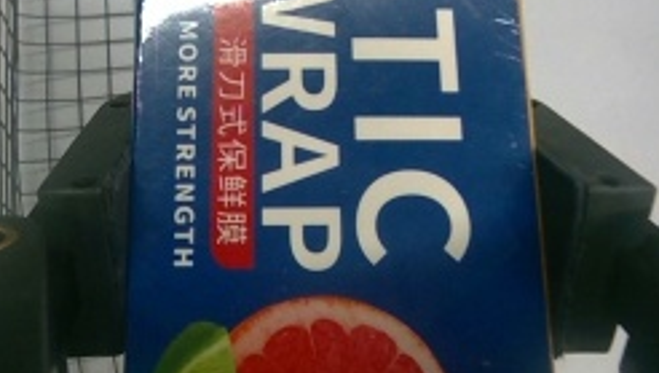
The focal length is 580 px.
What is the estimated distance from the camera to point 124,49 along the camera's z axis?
24.7 cm

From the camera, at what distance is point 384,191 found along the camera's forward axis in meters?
0.064

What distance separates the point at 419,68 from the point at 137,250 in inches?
1.48

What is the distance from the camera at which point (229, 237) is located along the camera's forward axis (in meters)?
0.062

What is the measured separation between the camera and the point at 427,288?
6.3cm

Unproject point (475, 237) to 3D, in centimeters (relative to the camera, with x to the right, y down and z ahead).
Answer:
(1.6, 0.5, 6.5)

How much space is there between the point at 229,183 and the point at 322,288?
1.5cm

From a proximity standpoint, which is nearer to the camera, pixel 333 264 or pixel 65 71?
pixel 333 264

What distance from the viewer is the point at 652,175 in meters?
0.307

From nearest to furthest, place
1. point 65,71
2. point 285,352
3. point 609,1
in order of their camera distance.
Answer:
point 285,352
point 65,71
point 609,1

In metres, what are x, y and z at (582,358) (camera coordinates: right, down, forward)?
(0.112, 0.076, 0.275)

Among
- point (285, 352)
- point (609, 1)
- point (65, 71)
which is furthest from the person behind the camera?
point (609, 1)

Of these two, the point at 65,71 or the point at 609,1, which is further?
the point at 609,1

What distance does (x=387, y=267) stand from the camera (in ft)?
0.207

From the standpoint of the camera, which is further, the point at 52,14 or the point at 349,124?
the point at 52,14

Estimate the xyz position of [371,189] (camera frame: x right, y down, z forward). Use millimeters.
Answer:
(4, 0, 64)

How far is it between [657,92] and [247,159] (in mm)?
318

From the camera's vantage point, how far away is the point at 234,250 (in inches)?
2.42

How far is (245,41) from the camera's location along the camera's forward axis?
66 millimetres

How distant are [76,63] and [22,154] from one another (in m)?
0.045

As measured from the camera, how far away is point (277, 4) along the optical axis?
67 millimetres
